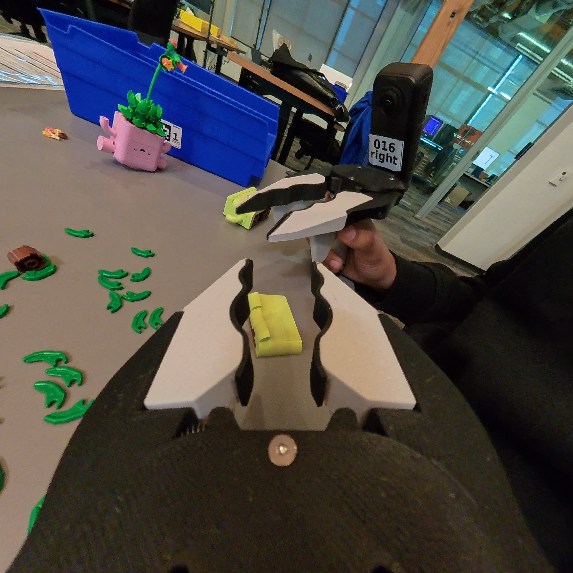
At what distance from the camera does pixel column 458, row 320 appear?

33.0 cm.

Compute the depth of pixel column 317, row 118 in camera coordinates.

Maybe 498.7 cm.

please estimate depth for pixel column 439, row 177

Around 475.0 cm.

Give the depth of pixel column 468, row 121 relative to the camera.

Its depth is about 469.5 cm.

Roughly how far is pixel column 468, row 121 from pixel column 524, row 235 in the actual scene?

I'd say 370.6 cm.

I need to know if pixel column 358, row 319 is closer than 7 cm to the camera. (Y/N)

N

